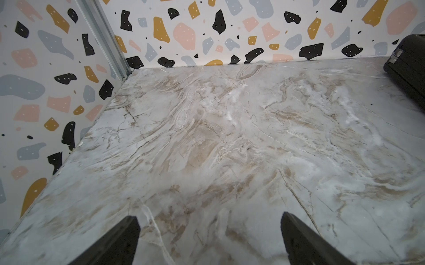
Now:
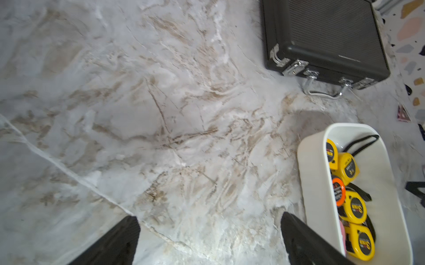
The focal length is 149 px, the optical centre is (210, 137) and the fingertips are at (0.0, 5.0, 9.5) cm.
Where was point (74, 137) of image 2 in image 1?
[206, 245]
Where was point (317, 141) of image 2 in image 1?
out of view
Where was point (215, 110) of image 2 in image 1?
[401, 217]
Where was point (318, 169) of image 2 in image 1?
out of view
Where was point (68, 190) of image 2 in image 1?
out of view
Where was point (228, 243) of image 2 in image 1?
out of view
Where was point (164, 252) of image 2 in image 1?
out of view
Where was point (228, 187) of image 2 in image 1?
out of view
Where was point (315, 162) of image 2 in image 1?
out of view
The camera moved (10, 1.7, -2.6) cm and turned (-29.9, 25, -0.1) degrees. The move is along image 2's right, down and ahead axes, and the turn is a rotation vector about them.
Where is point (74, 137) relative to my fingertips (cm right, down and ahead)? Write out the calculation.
Same point in image 1: (206, 245)
Lens distortion: small
Corrected for the turn = (206, 245) rotated by (29.9, -25, 0.1) degrees = (142, 157)
Parallax in x = 142 - 74 = 68 px
Pixels from centre = 142 - 210 = -68 px
Depth = (focal length * move right - pixels from centre * move ahead) / parallax = (149 * 10 - (-68) * (-2.6)) / 68 = (1490 - 176.8) / 68 = 1313.2 / 68 = 19.3 cm
Right of the camera = (x - centre x) * depth / focal length = (74 - 210) * 19.3 / 149 = -17.6 cm
Down from the camera = (y - centre y) * depth / focal length = (137 - 137) * 19.3 / 149 = 0.0 cm
From the fingertips = (right, down, depth) - fingertips = (-17.6, 0.0, 19.3) - (0.0, 5.0, 9.5) = (-17.6, -5.0, 9.8) cm
Is that point where the fingertips would close? no
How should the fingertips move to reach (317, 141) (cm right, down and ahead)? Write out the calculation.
Same point in image 1: out of view, so can't triangulate
Estimated depth ≈ 25.5 cm
Right of the camera ≈ 18.4 cm
Down from the camera ≈ 0.5 cm
From the fingertips = (right, down, depth) - fingertips = (18.4, 0.5, 25.5) - (0.0, 5.0, 9.5) = (18.4, -4.5, 16.0) cm
Is that point where the fingertips would close? no
